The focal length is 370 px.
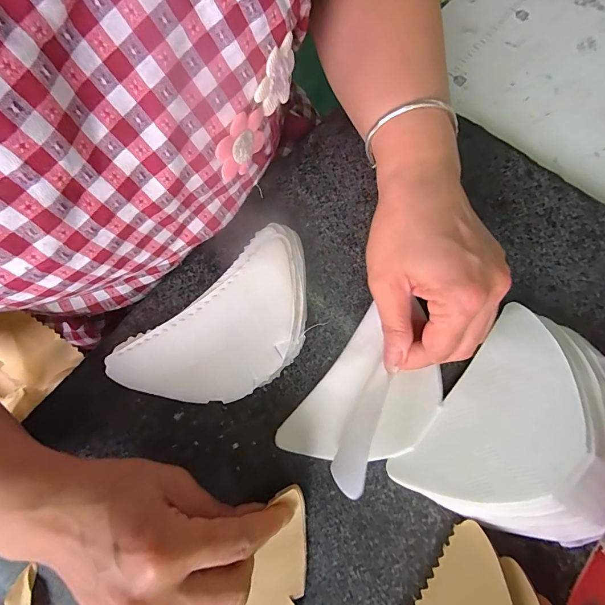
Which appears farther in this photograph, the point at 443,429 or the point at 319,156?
the point at 319,156

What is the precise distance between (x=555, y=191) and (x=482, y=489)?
0.24 meters

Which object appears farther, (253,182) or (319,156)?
(319,156)

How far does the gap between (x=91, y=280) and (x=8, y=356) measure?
0.20m

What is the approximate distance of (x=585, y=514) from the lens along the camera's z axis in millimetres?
222

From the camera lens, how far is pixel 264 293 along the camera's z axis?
0.894 feet

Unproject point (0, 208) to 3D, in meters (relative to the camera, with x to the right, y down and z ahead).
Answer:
(-0.129, -0.040, 0.157)

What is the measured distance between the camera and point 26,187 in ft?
0.52

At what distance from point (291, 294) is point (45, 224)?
15.4 cm

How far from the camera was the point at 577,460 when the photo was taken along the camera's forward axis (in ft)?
0.70

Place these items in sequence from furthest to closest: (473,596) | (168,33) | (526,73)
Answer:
(526,73) > (473,596) > (168,33)

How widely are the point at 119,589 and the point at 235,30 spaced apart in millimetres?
268

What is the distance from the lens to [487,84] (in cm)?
35.3

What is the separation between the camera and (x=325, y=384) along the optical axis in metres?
0.27

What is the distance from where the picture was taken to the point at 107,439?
0.880 feet

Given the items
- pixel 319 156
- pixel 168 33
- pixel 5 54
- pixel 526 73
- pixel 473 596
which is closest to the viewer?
pixel 5 54

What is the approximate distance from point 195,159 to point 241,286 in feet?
0.32

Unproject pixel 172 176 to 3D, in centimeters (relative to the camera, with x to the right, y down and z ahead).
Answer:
(-6.9, -6.7, 19.7)

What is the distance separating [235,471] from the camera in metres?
0.26

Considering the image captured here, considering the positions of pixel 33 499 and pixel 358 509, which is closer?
pixel 33 499

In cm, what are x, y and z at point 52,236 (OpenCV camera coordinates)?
(-12.0, -3.2, 17.7)

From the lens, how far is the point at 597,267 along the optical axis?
0.28 metres

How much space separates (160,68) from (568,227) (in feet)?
0.99
